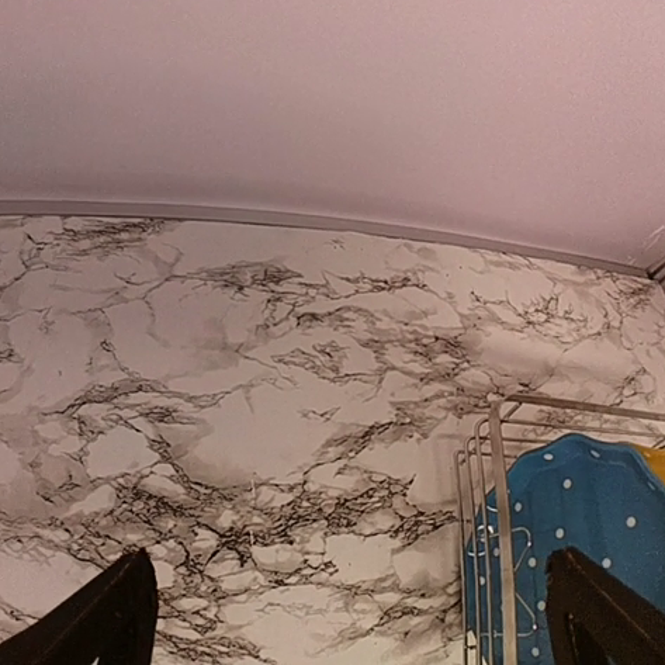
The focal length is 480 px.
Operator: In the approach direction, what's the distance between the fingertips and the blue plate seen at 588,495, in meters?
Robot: ~0.159 meters
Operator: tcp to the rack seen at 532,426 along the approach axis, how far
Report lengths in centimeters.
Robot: ~33.0 centimeters
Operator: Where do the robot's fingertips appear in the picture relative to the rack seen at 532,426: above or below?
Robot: below
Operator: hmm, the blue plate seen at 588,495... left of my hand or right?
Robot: right
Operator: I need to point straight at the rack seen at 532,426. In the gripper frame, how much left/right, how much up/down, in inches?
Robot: right 7.7 inches; down 7.5 inches
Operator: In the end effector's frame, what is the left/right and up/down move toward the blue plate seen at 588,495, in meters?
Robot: right 0.169 meters; down 0.133 meters
